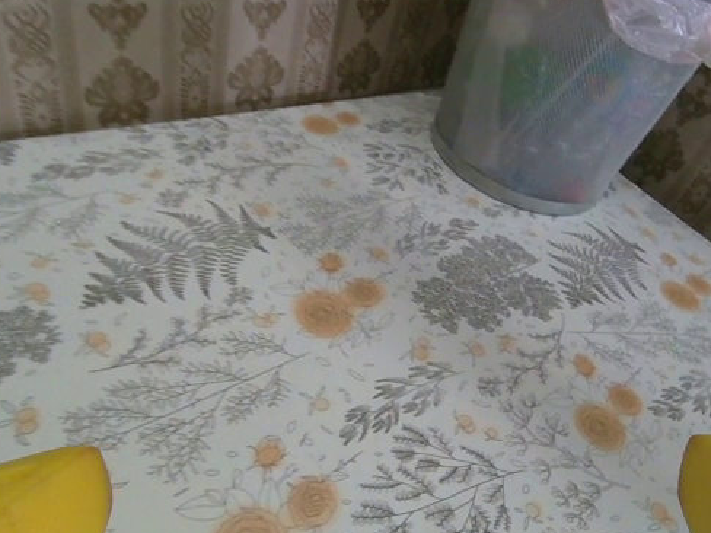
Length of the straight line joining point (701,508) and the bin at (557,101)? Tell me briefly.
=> Straight line: 47.6 cm.
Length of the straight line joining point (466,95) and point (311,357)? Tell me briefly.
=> Straight line: 32.3 cm.
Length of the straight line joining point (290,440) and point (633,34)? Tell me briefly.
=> Straight line: 40.0 cm.
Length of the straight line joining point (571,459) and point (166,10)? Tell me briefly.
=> Straight line: 49.5 cm.
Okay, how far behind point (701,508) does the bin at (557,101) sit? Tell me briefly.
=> Looks like 41.8 cm.
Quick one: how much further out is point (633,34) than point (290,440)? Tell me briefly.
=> Something like 8.9 cm.
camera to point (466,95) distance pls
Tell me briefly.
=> Estimated at 56.5 cm.
